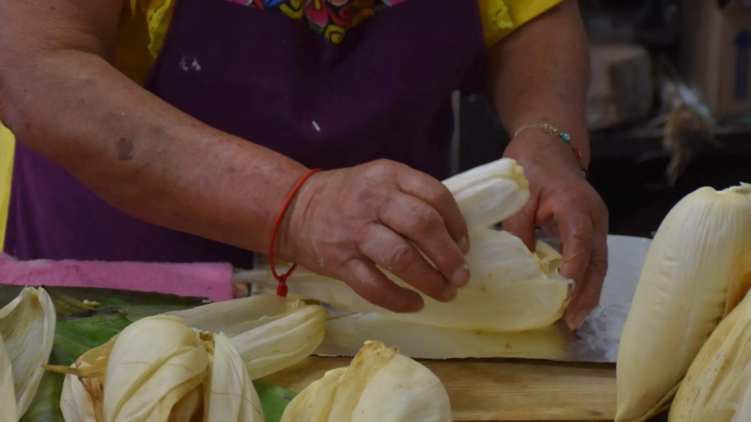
Find the true width of the corn husk at (489, 264). A rough figure will do.
9 centimetres

How far are the beaded bracelet at (560, 136) and the red string bracelet at (275, 231) from each other? A rough figure will do.
24 centimetres

How long is the corn husk at (489, 264) from one end to the other? A rough figure will do.
19 centimetres

Give me a length estimate for the red string bracelet at (275, 231). A rough figure will do.
8 centimetres

